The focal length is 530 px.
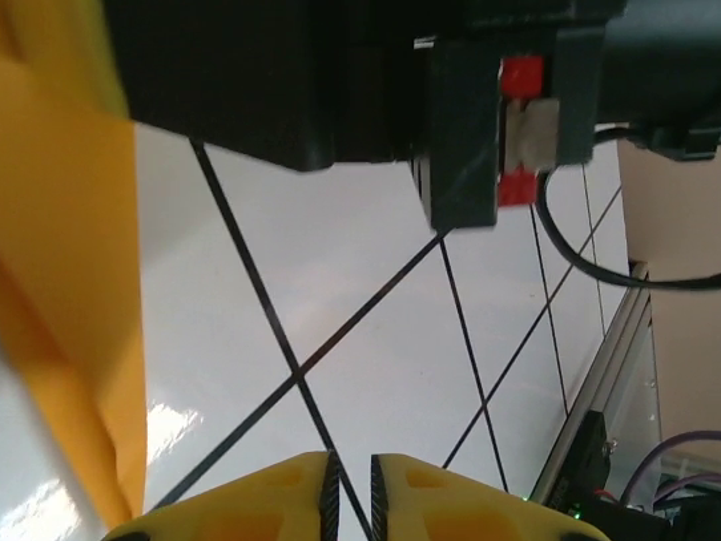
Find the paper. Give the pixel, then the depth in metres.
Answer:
[44,230], 0.112 metres

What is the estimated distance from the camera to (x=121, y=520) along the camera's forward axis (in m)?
0.125

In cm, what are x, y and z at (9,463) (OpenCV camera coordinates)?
(-7.5, 4.1, 10.9)

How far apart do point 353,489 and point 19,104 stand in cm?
16.4

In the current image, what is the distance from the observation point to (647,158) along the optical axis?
504mm

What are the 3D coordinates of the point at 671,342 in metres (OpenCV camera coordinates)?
(0.349, 0.081, 0.593)

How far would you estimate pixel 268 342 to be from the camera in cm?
16.3

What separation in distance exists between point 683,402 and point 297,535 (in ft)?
2.279

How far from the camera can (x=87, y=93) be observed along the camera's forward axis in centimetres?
9.2

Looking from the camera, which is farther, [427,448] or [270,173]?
[427,448]

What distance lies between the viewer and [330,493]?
7.5 centimetres

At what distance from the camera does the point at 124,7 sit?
0.082 metres

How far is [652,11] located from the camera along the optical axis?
8.1 cm

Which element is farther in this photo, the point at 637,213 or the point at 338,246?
the point at 637,213

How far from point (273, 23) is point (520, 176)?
1.74 inches

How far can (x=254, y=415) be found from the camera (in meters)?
0.160

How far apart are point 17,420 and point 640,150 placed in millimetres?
538

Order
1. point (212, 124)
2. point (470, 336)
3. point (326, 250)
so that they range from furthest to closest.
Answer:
point (470, 336) > point (326, 250) > point (212, 124)
